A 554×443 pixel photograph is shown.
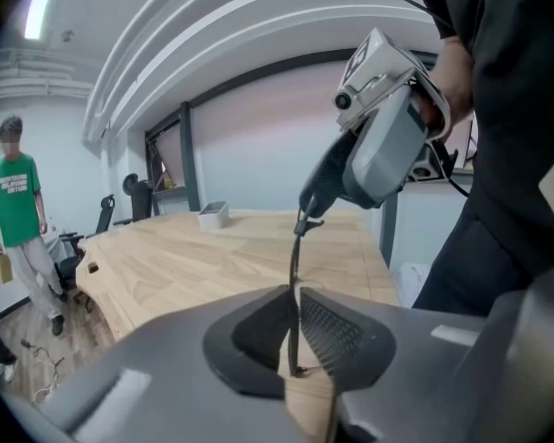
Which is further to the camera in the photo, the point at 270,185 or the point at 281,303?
the point at 270,185

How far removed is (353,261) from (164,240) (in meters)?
0.583

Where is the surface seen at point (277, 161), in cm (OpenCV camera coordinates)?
(-0.5, -45.4, 107.7)

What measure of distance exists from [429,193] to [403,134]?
1095mm

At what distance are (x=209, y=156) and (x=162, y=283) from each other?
138.9cm

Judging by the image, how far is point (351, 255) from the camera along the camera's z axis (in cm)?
27.5

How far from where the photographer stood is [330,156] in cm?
12.7

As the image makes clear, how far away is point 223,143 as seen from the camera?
1.224 metres

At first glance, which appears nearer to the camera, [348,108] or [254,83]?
[348,108]

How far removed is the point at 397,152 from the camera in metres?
0.053

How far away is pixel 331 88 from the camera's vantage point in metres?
0.760

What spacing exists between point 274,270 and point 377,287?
173mm

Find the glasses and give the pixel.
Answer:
(296, 264)

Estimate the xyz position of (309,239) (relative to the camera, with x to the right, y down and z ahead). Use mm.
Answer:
(84, 48, 377)

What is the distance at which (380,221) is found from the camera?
878 millimetres

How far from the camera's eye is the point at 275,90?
91.1cm

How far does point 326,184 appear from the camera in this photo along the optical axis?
0.399 ft
